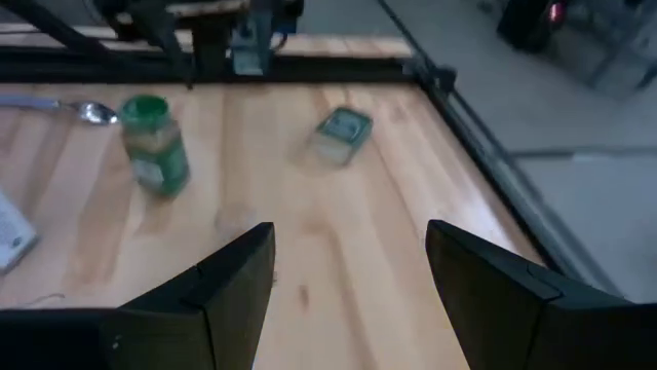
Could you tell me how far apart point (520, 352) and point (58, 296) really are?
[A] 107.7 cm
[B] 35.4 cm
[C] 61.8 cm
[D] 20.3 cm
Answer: [B] 35.4 cm
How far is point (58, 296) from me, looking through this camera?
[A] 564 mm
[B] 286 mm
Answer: [B] 286 mm
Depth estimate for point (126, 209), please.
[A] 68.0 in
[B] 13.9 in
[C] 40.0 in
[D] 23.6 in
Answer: [B] 13.9 in
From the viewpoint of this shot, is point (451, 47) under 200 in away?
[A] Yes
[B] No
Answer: [A] Yes
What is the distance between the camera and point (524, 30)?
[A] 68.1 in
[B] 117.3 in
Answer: [B] 117.3 in
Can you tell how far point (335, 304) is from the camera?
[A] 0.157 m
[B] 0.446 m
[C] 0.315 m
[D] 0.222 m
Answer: [C] 0.315 m
